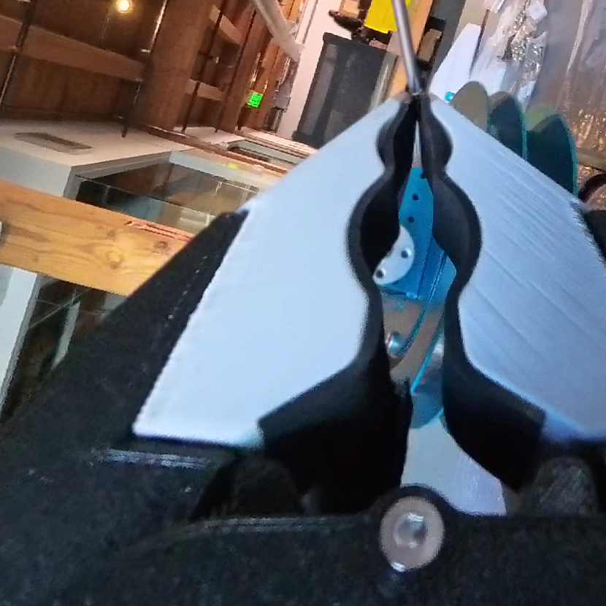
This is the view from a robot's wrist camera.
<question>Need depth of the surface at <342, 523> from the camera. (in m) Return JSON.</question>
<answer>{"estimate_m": 0.059}</answer>
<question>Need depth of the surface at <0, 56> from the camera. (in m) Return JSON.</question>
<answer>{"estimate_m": 4.809}</answer>
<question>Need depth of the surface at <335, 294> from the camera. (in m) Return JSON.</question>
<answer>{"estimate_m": 0.083}</answer>
